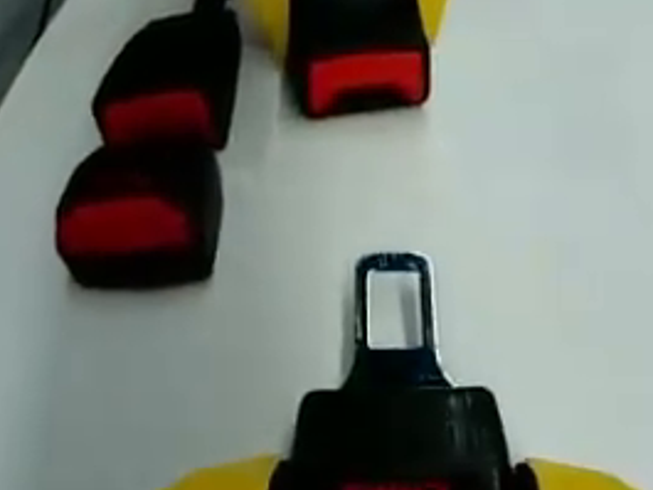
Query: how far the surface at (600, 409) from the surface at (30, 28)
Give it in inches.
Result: 15.2
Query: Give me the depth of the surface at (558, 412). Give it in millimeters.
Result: 136
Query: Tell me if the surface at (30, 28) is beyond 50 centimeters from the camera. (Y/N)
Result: N
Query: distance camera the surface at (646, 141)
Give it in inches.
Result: 7.4
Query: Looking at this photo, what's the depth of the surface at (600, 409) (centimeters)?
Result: 13.4
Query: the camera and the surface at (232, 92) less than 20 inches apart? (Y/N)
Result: Y
